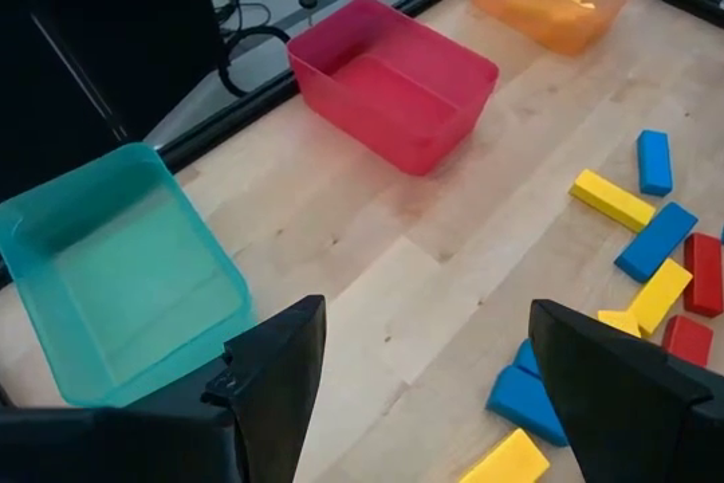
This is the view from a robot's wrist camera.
To extend this photo's scene beyond the small yellow rectangular block at pixel 661,290, continuing away from the gripper, should I add canvas on the left or right edge? Answer: right
If the arm jogs its gripper a bit to the left in the camera image, does that move it away from or toward the small yellow rectangular block at pixel 661,290? Answer: away from
If one sentence says the teal bin at pixel 132,286 is not left of centre and another says the teal bin at pixel 132,286 is not right of centre, which sentence is correct, the second or the first? Answer: the second
